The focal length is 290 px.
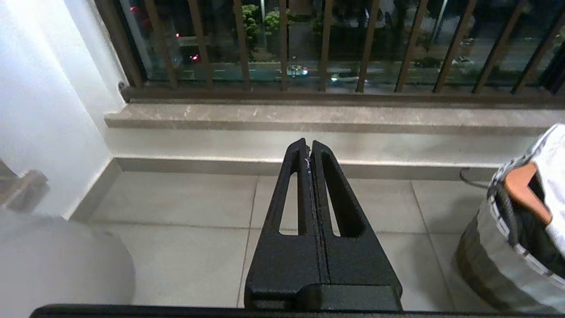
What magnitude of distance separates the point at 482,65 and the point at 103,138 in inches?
51.55

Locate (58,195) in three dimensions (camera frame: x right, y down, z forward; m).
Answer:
(-0.702, 0.111, 0.895)

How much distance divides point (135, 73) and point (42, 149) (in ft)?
1.177

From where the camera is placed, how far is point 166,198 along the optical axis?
106.3 centimetres

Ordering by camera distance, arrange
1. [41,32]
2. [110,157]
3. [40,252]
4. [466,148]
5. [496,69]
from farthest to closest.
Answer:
[110,157]
[466,148]
[496,69]
[41,32]
[40,252]

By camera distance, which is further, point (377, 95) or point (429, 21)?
point (377, 95)

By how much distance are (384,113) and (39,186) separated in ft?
3.466

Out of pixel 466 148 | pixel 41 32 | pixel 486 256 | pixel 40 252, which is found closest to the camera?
pixel 40 252

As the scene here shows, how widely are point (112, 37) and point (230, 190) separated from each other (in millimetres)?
623

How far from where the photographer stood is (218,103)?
39.22 inches

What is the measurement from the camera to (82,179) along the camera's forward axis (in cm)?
98.5

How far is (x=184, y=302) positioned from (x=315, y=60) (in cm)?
81.4

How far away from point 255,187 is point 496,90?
0.878 metres

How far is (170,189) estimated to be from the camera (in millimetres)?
1093

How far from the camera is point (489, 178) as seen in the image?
1.063 meters

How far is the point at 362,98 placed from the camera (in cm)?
95.5

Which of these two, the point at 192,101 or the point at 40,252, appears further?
the point at 192,101

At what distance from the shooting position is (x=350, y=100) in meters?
0.964

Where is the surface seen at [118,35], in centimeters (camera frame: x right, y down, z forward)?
(-50.8, -38.3, 88.9)

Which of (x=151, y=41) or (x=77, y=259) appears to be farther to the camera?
(x=151, y=41)

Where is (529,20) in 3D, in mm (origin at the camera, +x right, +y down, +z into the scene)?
(684, -388, 803)

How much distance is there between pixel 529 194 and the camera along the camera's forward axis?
2.048ft

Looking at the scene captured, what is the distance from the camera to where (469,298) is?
2.594 ft
